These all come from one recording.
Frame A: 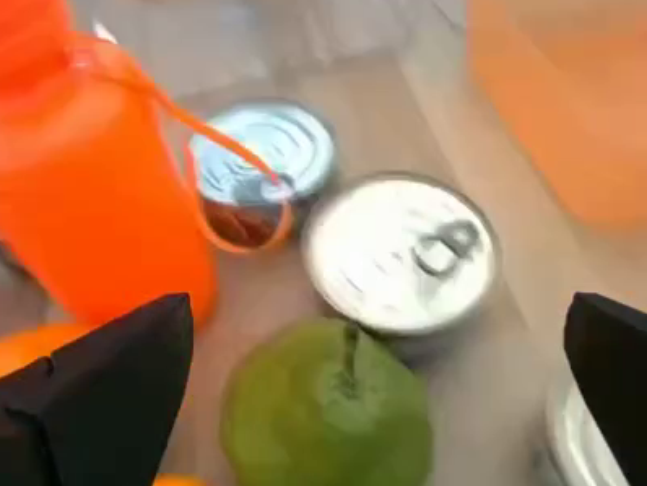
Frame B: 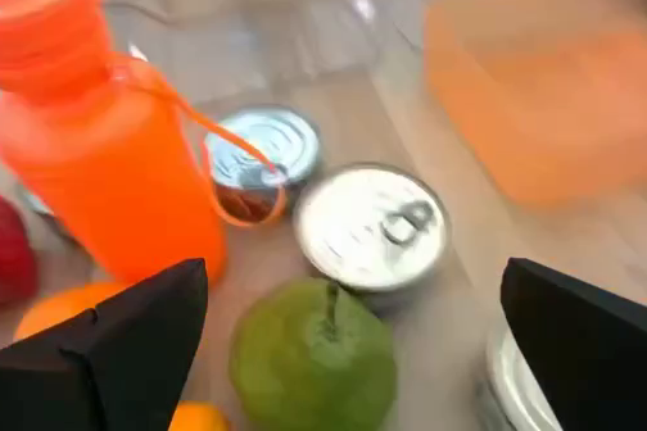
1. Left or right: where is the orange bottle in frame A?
left
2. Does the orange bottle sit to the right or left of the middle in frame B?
left
